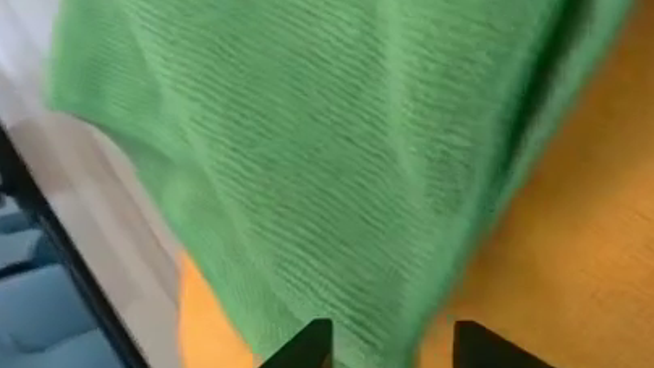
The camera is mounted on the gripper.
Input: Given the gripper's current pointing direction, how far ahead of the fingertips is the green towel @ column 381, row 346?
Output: 11 mm
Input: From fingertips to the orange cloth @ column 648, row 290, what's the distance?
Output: 46 mm
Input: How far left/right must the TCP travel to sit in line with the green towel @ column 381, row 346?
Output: 5 mm to the left
